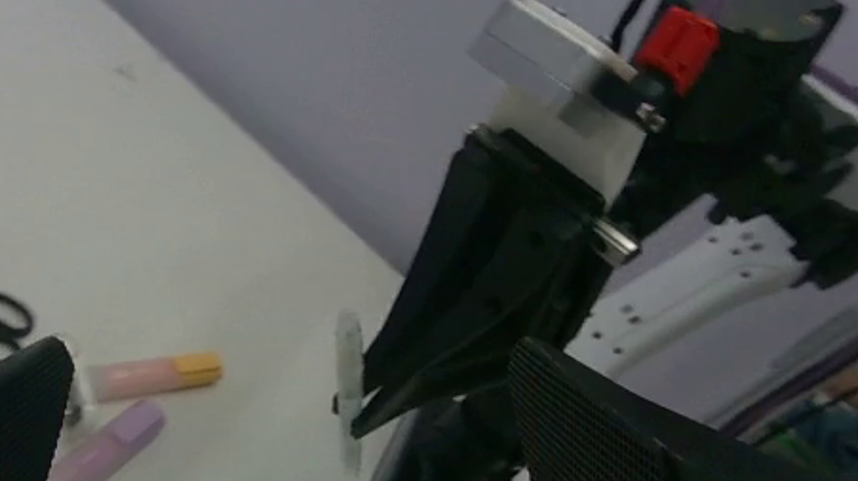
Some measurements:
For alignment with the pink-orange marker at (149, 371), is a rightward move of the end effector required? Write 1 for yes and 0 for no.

0

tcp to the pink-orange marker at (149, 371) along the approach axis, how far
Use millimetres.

The approach depth from the fingertips to the pink-orange marker at (149, 371) is about 198 millimetres.

